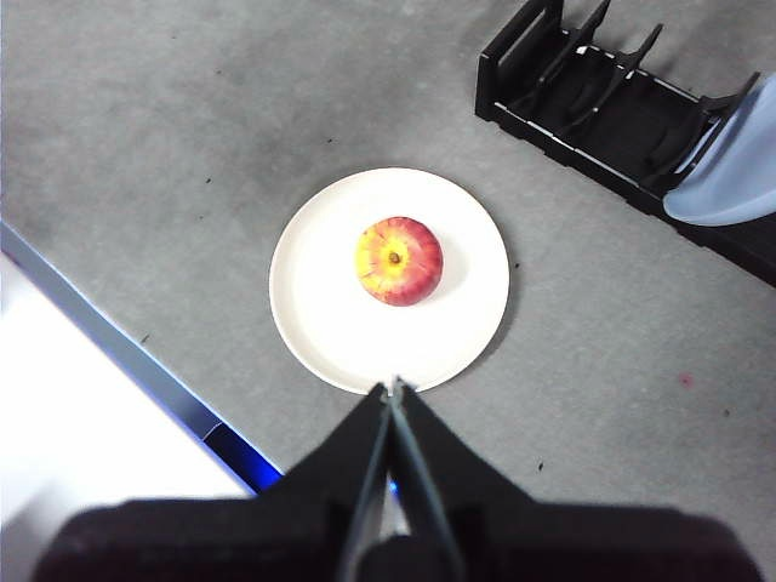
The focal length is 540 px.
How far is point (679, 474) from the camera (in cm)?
41.1
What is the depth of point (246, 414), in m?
0.451
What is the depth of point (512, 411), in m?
0.437
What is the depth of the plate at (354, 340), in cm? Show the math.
True size ~ 20.0 cm
Opposite edges: (270, 287), (508, 272)
Size in pixels = sqrt((508 - 270)**2 + (287 - 272)**2) = 238 px
Depth = focal length * true size / size in pixels = 540 * 20.0 / 238 = 45.4 cm
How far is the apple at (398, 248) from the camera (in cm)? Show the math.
True size ~ 7.0 cm
Opposite edges: (398, 217), (398, 306)
Size in pixels = 306 - 217 = 89 px
Depth = focal length * true size / size in pixels = 540 * 7.0 / 89 = 42.5 cm
